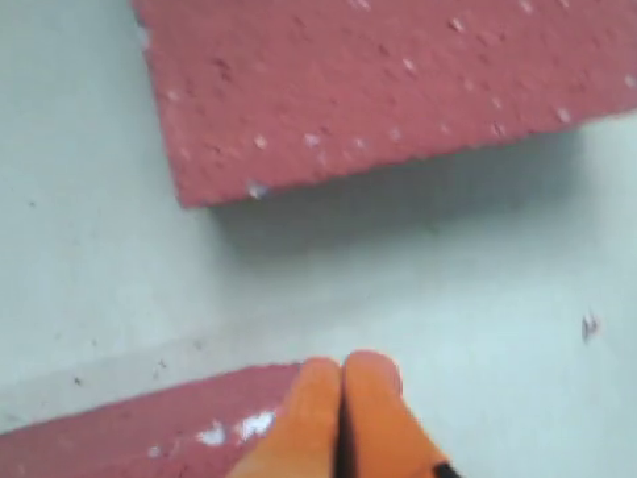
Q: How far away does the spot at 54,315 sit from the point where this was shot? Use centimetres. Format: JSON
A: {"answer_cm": 19.5}
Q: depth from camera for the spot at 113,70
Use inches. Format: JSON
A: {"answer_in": 7.4}
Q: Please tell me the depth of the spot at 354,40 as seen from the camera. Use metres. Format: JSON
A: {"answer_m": 0.145}
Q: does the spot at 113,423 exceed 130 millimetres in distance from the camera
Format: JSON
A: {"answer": true}
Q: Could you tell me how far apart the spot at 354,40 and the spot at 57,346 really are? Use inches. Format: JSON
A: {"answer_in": 4.9}
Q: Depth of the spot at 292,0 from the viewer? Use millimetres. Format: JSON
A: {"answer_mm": 143}
